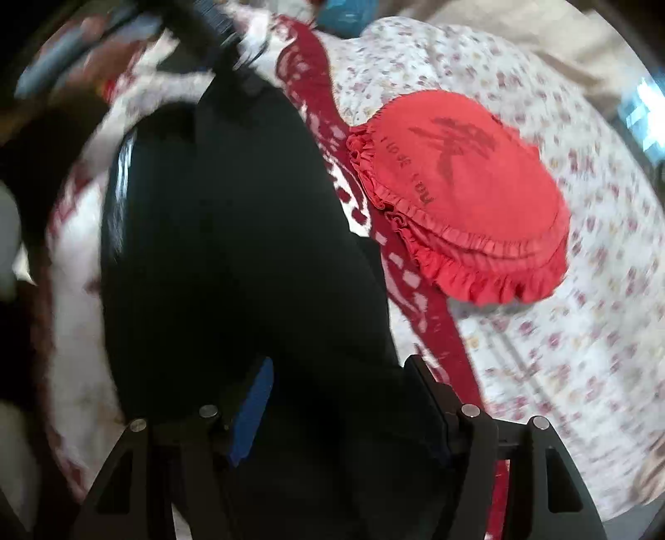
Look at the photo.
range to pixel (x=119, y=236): 12.0 centimetres
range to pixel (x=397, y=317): 23.2 centimetres
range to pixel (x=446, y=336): 28.0 centimetres
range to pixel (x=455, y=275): 30.9 centimetres
